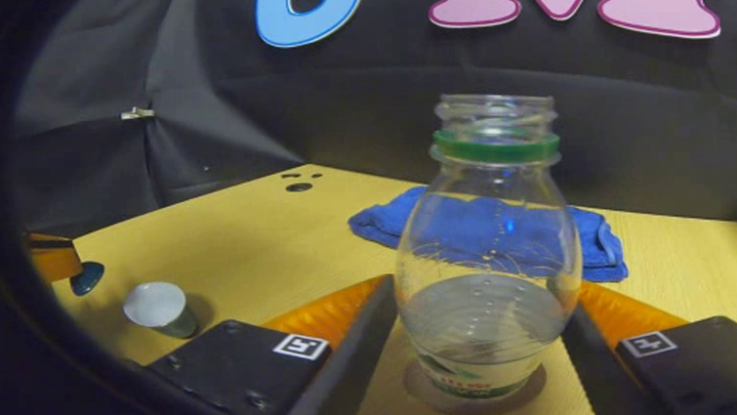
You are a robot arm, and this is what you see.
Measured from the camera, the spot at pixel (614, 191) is 32.3 centimetres away.
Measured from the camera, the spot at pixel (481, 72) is 34.3 centimetres away.
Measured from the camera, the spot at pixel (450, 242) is 8.8 centimetres away.
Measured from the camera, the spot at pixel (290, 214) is 46.1 centimetres away.
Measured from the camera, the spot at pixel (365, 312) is 11.8 centimetres away.
